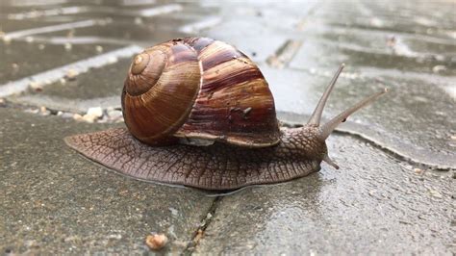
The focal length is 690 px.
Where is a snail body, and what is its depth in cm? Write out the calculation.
Position in the image: (210, 121)
Endpoints: (65, 139), (383, 92)
Span in the image = sqrt((383 - 65)^2 + (139 - 92)^2) = 321 px
Physical span ≈ 8.6 cm
Depth = focal length * physical span / span in the image = 690 * 8.6 / 321 = 18.5 cm
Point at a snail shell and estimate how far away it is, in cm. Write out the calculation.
Position in the image: (199, 95)
Endpoints: (124, 84), (274, 109)
Span in the image = sqrt((274 - 124)^2 + (109 - 84)^2) = 152 px
Physical span ≈ 4.1 cm
Depth = focal length * physical span / span in the image = 690 * 4.1 / 152 = 18.6 cm
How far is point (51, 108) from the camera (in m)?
0.222
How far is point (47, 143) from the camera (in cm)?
19.6
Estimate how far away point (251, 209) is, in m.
0.168
